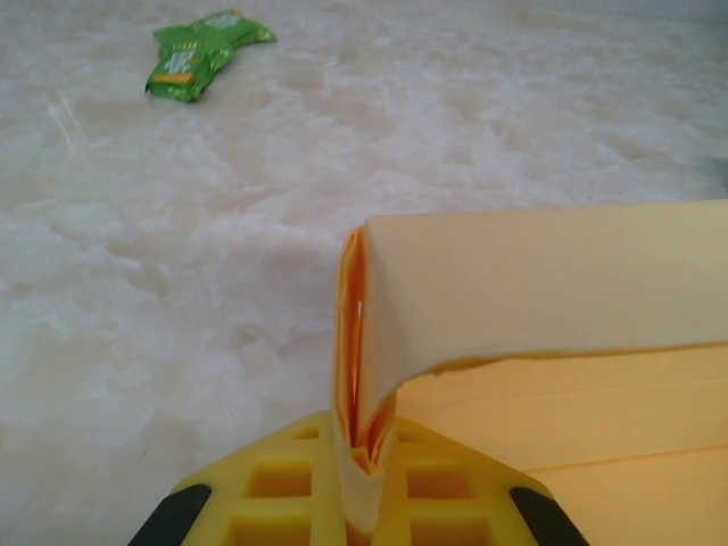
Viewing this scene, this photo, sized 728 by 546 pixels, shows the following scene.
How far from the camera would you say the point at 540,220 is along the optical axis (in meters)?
0.08

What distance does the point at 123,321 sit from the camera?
0.22 metres

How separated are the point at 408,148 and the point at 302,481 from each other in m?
0.28

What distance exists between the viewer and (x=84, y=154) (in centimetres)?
29.5

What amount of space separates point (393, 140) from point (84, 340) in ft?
0.75

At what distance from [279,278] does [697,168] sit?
30.7cm

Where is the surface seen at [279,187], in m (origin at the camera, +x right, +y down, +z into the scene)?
(-0.049, -0.057, 0.284)

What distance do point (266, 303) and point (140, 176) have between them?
0.13 meters

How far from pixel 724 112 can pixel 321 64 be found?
0.34m

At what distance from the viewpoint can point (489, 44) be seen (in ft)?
1.38

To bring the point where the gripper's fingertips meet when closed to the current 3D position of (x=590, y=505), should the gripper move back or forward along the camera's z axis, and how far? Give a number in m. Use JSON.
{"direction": "forward", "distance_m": 0.050}

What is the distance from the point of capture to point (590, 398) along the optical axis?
0.402ft

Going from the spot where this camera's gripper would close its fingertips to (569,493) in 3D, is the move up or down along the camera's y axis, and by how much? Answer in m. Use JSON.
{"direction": "down", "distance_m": 0.037}

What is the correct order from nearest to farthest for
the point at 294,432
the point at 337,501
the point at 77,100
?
the point at 337,501 → the point at 294,432 → the point at 77,100

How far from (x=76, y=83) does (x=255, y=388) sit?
303 mm

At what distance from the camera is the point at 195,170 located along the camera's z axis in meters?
0.29

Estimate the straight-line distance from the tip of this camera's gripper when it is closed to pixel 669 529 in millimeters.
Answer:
122

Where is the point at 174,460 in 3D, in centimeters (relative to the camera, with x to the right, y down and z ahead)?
(-7.4, 7.5, 18.1)

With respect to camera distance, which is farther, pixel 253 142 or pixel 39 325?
pixel 253 142

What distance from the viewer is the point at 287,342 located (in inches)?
8.52

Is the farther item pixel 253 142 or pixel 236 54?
pixel 236 54

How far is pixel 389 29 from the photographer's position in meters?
0.43

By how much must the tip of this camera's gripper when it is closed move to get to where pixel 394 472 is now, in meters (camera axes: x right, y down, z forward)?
(0.005, -0.004, -0.026)

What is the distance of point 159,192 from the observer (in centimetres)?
27.6

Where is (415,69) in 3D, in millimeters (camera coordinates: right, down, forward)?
(51, -178, 383)

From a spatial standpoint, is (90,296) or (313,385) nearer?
(313,385)

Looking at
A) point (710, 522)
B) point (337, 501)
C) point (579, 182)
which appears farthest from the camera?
point (579, 182)
